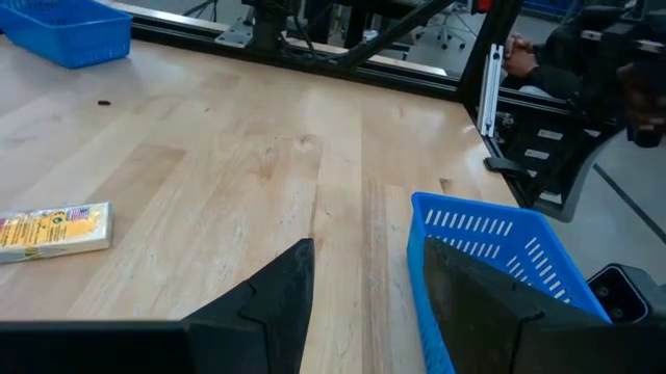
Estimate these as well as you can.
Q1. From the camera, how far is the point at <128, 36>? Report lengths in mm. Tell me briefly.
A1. Roughly 472 mm from the viewpoint.

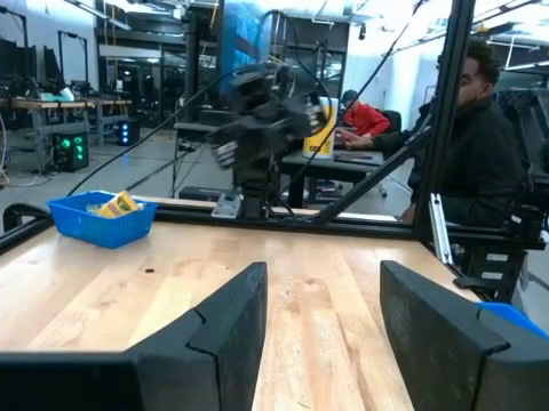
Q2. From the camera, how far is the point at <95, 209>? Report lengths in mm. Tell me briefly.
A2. Roughly 687 mm from the viewpoint.

